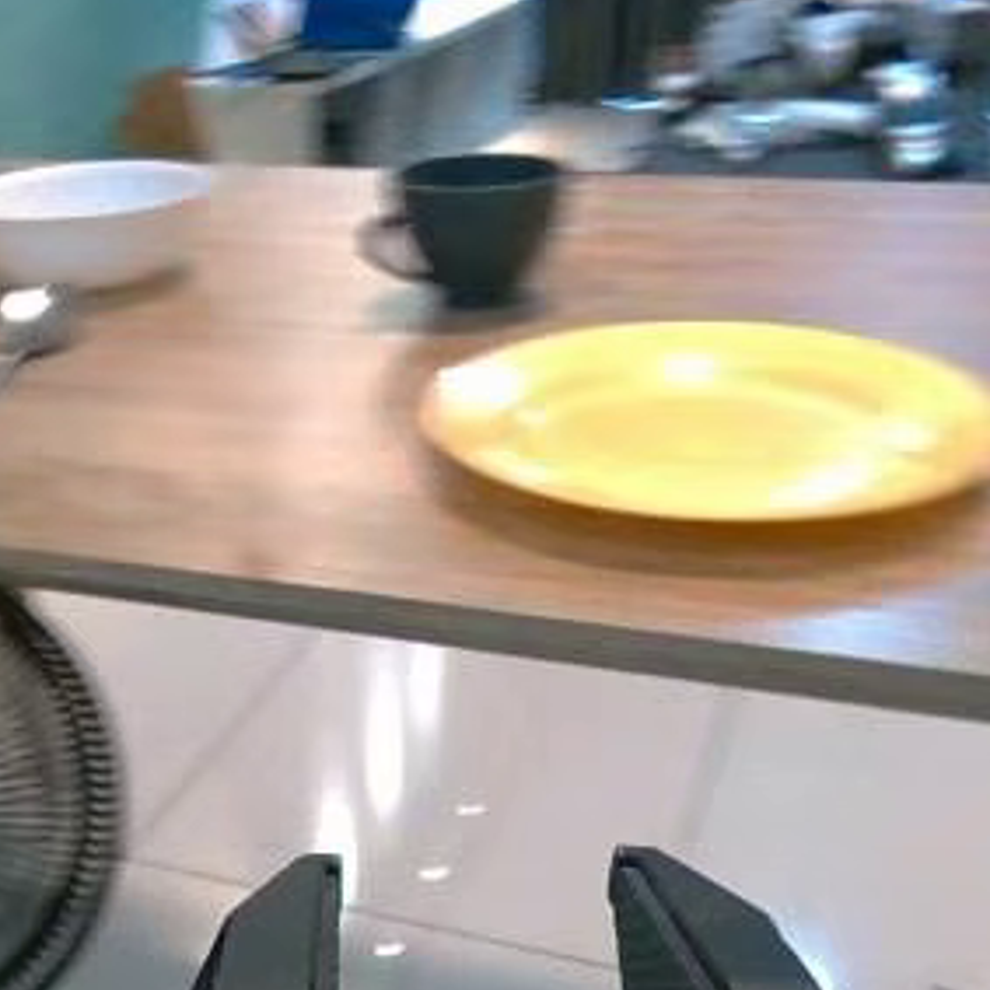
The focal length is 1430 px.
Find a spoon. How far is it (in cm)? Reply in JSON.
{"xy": [29, 313], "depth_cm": 70.1}
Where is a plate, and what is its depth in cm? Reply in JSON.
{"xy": [645, 418], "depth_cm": 55.4}
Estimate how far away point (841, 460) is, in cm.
49.3
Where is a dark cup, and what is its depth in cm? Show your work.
Pixel: (474, 215)
Endpoints: (397, 179), (537, 251)
Span in the image = √((537 − 397)² + (251 − 179)²) = 157 px
True span ≈ 7.8 cm
Depth = focal length × true span ÷ span in the image = 1430 × 7.8 ÷ 157 = 71.0 cm
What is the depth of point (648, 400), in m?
0.57
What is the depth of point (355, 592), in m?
0.46
